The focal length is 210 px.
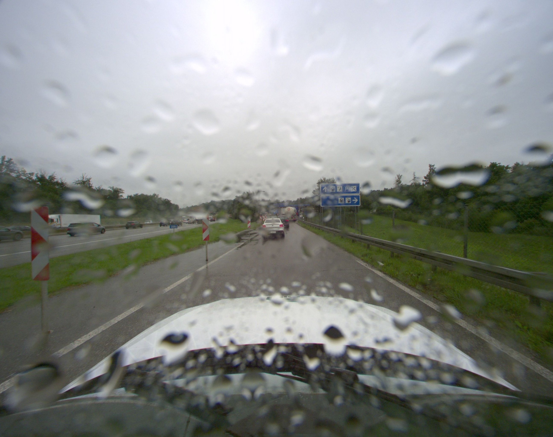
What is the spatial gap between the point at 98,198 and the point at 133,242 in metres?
11.1

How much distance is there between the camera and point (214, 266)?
25.2 ft

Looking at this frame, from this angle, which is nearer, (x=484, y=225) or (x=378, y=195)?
(x=378, y=195)

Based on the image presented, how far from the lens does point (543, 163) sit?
56957 millimetres

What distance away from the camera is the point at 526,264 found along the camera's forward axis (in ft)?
85.8

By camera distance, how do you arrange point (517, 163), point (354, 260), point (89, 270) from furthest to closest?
point (517, 163)
point (354, 260)
point (89, 270)

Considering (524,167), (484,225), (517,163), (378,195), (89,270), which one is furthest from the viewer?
(517,163)

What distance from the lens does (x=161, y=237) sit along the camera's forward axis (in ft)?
51.4

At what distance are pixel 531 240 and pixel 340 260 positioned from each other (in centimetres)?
4640

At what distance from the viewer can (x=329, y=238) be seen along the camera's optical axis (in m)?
13.9

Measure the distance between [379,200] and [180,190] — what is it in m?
21.2

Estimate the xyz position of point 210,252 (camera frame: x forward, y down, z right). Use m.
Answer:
(7.76, 1.29, -2.61)

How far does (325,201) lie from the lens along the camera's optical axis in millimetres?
23466

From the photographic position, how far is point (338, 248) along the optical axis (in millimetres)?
9705

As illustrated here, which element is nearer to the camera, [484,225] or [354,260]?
[354,260]

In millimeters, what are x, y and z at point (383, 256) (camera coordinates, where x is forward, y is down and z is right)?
(7290, 1368, 3621)

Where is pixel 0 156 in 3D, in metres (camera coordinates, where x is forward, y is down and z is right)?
(2.67, -0.77, -3.60)

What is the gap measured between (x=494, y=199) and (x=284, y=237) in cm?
7964

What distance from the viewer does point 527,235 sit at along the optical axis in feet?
115

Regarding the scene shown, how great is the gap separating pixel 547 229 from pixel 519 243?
13.1 ft

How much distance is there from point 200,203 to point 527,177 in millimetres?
95834

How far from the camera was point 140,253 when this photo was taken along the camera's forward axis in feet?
32.2

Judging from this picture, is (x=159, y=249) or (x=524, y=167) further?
(x=524, y=167)
